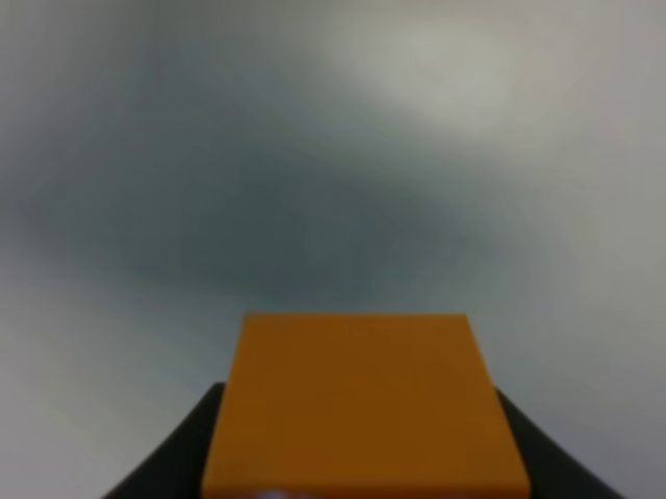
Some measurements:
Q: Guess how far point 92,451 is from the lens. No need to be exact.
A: Somewhere near 0.21 meters.
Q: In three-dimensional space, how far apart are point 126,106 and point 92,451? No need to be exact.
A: Looks like 0.12 meters.
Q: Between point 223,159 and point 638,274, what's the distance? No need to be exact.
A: Just about 0.12 meters.
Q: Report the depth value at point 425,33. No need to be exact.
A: I'd say 0.16 meters.
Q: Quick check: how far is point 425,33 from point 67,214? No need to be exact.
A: Somewhere around 0.11 meters.
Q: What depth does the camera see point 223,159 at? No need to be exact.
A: Maybe 0.18 meters.
